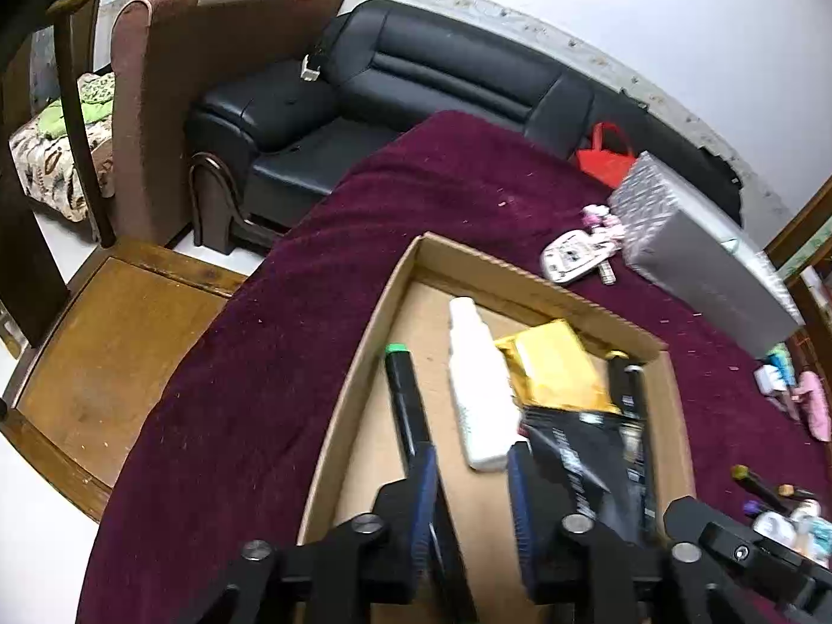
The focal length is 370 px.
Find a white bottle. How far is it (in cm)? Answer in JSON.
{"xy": [488, 415], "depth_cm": 16.5}
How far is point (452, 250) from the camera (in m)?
0.211
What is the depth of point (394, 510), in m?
0.082
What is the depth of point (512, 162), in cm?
40.0
